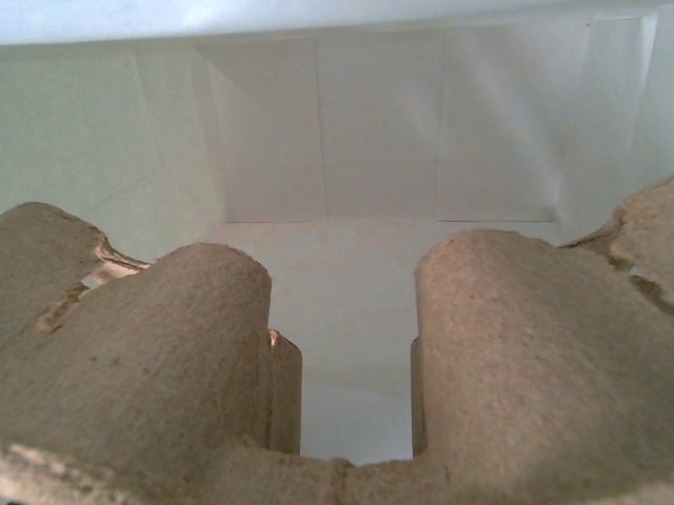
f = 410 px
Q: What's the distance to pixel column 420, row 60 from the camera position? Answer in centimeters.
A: ~24.3 centimetres
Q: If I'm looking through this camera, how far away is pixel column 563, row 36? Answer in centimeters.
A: ~23.1 centimetres
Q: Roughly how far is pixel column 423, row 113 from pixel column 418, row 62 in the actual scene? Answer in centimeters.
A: ~2.9 centimetres
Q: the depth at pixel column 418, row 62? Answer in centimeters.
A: ~24.3 centimetres
